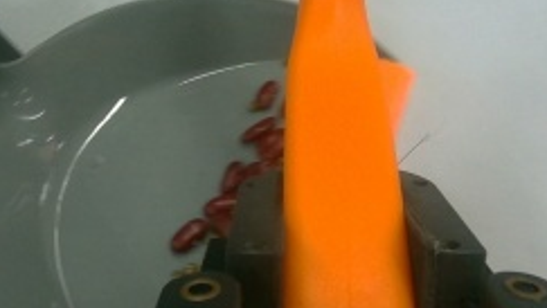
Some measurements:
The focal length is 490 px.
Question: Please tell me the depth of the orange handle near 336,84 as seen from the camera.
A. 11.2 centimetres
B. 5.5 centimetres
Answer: A

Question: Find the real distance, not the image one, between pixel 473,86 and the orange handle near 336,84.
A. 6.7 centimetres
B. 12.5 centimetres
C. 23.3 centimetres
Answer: B

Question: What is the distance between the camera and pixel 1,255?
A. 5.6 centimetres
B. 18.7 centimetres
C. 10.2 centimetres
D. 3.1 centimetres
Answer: B

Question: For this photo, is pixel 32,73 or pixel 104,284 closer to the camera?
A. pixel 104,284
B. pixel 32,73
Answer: A

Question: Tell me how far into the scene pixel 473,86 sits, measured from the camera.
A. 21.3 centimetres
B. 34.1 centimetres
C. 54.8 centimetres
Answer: A

